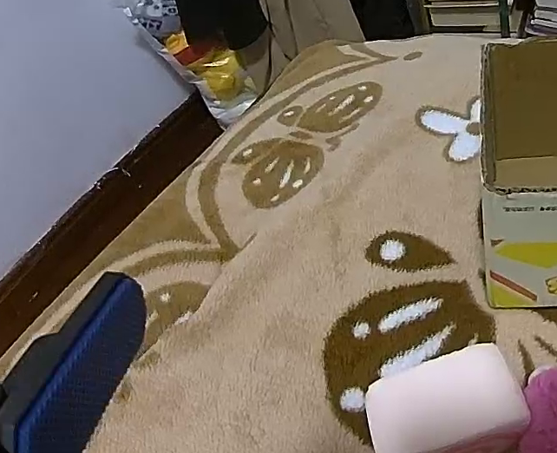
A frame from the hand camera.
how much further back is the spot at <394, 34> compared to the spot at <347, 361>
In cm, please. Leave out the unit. 90
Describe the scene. A fuzzy tan blanket with brown and white designs covers a broad surface beside a pale wall with dark wood trim. An open cardboard box, a pale pink block-shaped object and a bright pink fuzzy item are on the right, while a dark blue and black object is at the lower left. A plastic bag, fabric and some books can be seen in the background.
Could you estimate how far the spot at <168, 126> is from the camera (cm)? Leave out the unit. 138
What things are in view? A patterned blanket, an open cardboard box, a pale pink block-shaped object, something fuzzy and bright pink, a dark blue and black object, a plastic bag, some books and a wall.
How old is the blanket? Can't tell from the photo.
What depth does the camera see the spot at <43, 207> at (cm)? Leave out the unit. 118
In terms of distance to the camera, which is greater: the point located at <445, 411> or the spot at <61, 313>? spot at <61, 313>
